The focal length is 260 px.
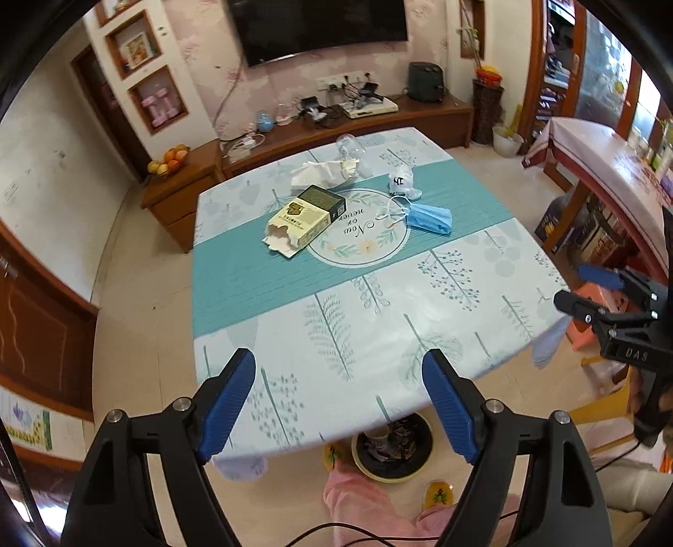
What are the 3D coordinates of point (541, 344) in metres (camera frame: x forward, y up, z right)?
(0.422, -0.130, 0.452)

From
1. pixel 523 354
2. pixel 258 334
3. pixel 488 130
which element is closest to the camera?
pixel 258 334

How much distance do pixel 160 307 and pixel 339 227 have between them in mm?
1334

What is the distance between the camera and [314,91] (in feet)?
4.468

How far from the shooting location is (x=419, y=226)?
1.435 feet

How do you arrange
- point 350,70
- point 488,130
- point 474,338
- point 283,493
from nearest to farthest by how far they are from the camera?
1. point 474,338
2. point 283,493
3. point 350,70
4. point 488,130

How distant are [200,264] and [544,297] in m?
0.649

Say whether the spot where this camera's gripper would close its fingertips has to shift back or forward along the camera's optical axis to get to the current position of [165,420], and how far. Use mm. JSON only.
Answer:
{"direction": "back", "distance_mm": 68}

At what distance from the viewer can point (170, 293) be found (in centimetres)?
131.7

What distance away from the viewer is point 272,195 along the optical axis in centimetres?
55.5

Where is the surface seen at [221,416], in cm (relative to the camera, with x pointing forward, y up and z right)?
(7.5, -4.5, -3.9)

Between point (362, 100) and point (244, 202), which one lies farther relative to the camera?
point (362, 100)

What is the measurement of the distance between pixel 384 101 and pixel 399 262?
148.4 cm

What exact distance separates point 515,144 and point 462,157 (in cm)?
50.1

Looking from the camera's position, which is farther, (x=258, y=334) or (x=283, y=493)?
(x=283, y=493)

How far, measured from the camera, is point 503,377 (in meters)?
0.837

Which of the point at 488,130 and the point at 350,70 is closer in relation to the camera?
the point at 350,70

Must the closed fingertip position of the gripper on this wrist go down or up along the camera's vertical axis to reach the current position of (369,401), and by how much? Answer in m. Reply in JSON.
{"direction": "down", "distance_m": 0.117}

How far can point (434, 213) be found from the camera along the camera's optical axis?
421 millimetres

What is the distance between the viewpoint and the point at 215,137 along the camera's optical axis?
130.3 centimetres

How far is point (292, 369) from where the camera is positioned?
1.140ft

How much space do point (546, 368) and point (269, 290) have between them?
1.147 m

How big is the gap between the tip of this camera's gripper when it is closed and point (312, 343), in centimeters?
24.1

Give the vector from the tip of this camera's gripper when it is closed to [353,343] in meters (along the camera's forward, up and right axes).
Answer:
(0.225, -0.047, 0.025)

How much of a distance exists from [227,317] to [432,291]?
33.4 centimetres

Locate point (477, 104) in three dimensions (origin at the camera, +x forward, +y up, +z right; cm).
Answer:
(137.8, 136.4, 107.4)

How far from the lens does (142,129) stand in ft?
3.326
